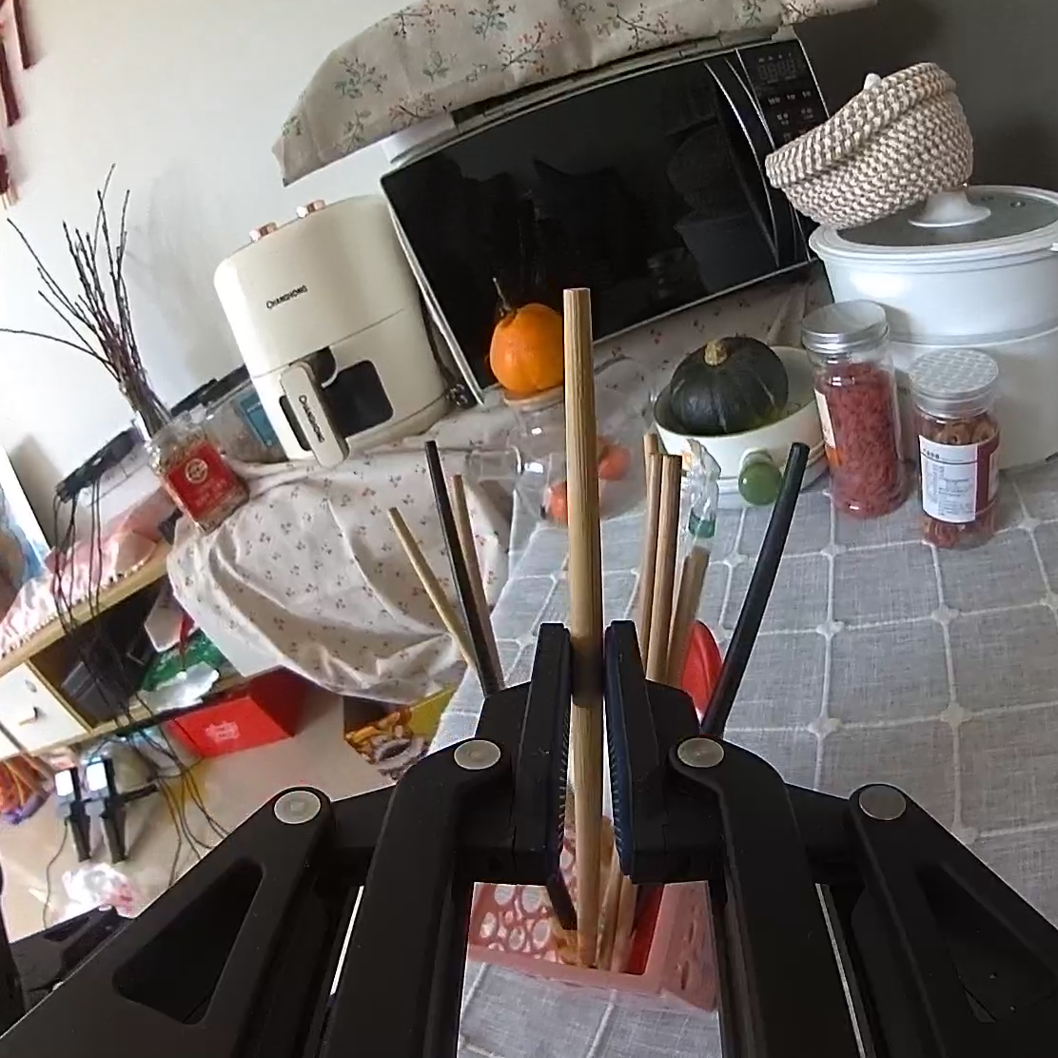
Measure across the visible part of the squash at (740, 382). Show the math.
True size ≈ 10.1 cm
Edge pixels: (665, 399), (786, 373)
Size in the image = √((786 − 665)² + (399 − 373)²) = 124 px
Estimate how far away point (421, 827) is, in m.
0.063
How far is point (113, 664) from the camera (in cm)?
71.1
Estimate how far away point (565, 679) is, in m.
0.100
